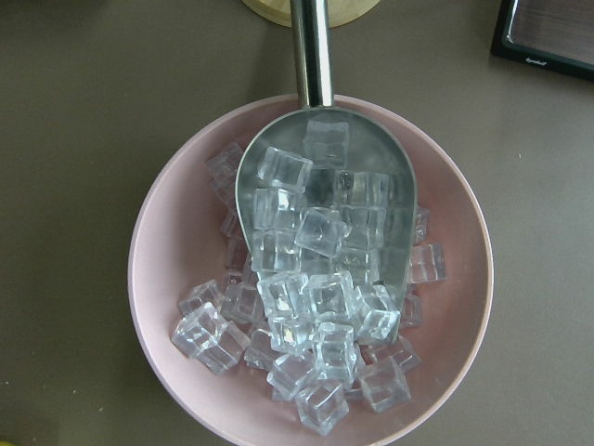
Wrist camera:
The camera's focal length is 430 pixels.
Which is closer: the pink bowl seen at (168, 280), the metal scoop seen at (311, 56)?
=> metal scoop
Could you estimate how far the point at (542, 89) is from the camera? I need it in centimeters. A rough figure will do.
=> 34
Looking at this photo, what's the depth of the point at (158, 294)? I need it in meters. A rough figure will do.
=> 0.25
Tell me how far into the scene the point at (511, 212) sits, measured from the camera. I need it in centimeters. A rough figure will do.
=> 34
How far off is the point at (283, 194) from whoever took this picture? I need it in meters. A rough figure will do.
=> 0.25
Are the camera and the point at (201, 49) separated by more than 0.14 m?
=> Yep
